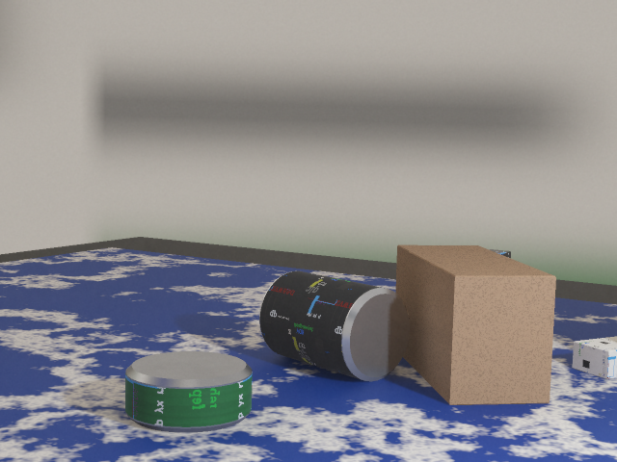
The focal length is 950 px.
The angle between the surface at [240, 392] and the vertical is 0 deg.
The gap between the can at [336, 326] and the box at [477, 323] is 9mm.
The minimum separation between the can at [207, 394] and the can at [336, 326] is 87mm.
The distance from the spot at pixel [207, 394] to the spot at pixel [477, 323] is 203mm.
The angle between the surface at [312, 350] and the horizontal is 65 deg.
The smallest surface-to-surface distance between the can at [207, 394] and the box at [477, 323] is 144mm.
